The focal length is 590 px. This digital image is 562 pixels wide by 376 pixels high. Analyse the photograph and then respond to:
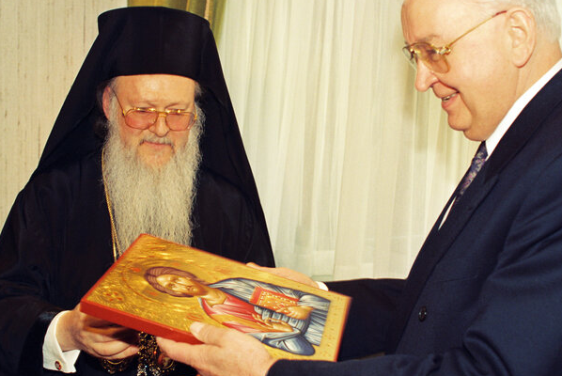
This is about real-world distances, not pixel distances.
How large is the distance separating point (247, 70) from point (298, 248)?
3.62 ft

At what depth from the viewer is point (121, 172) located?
256cm

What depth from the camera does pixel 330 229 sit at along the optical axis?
3401 millimetres

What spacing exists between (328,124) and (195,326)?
1.95m

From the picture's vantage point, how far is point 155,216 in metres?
2.58

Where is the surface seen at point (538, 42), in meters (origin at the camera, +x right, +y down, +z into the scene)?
(0.70, -0.39, 1.58)

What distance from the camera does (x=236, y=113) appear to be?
3536mm

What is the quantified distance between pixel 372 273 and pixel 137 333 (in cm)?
148

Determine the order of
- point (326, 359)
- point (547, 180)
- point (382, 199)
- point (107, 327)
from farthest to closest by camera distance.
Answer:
point (382, 199), point (107, 327), point (326, 359), point (547, 180)

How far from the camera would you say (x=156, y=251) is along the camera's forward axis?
192 centimetres

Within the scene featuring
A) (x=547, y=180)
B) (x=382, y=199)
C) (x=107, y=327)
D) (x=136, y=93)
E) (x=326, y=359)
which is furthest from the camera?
(x=382, y=199)

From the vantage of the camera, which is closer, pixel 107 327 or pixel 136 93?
pixel 107 327

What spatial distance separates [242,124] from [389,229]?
1.10 meters

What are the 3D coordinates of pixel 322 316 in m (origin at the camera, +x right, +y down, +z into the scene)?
(0.12, 0.38, 1.74)

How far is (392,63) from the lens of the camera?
310 centimetres

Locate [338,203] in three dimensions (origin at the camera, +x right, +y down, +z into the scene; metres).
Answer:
(0.33, 0.09, 3.30)

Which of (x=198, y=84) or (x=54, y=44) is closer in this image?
(x=198, y=84)

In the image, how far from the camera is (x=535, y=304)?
123cm

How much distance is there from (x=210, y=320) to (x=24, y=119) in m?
2.30

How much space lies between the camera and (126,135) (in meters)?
2.54

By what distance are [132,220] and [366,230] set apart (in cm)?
129

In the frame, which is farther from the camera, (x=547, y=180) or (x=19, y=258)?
(x=19, y=258)

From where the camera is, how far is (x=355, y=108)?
10.2 ft
